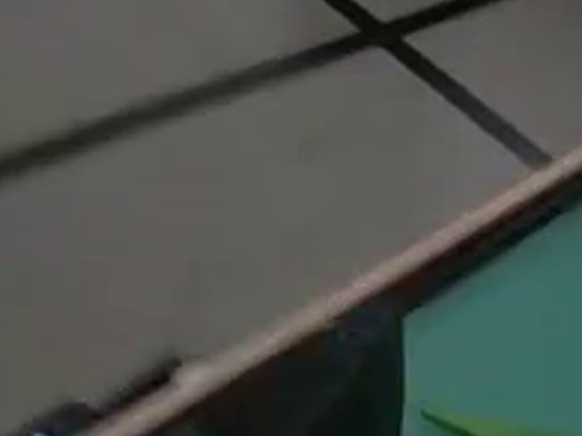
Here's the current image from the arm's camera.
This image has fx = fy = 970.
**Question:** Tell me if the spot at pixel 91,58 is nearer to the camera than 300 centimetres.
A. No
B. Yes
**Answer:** B.

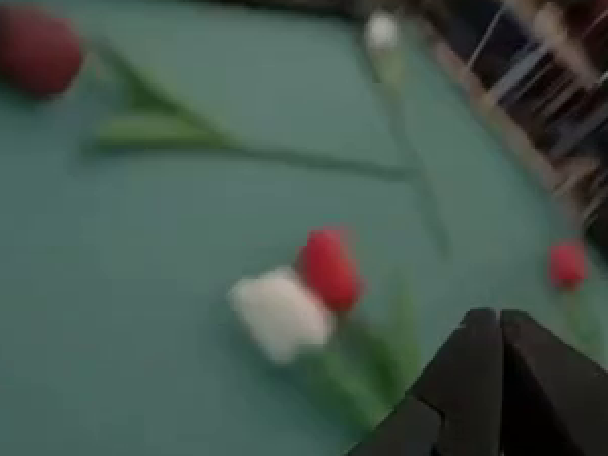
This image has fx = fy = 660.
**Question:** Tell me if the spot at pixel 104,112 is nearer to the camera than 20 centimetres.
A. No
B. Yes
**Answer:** A.

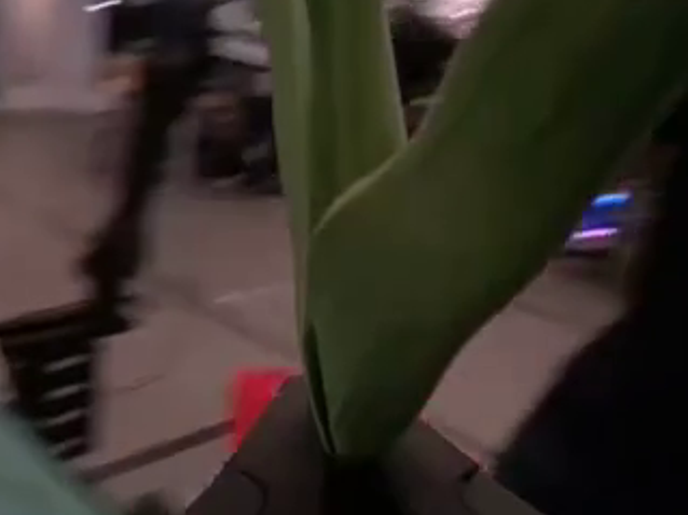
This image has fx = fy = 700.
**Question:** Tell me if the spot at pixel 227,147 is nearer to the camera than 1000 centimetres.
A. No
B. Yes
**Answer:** B.

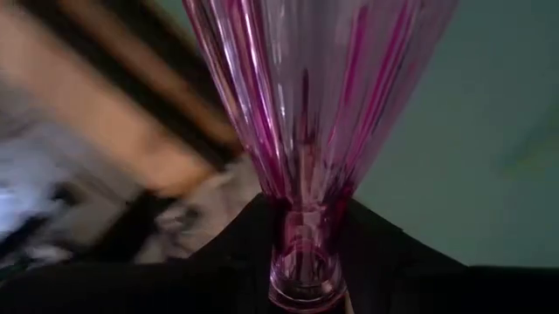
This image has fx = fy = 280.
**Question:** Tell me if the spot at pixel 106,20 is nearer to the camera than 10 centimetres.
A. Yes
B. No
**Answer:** B.

